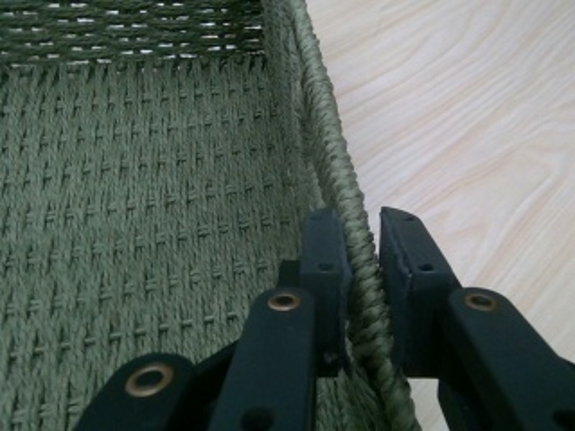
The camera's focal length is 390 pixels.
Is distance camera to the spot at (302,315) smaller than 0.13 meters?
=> Yep.
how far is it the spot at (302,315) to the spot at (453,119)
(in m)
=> Roughly 0.250 meters.
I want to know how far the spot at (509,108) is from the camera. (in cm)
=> Roughly 27.8 centimeters.
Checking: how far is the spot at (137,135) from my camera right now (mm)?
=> Roughly 240 millimeters.
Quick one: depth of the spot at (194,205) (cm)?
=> Roughly 22.0 centimeters.
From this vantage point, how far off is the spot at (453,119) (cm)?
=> Roughly 27.2 centimeters.
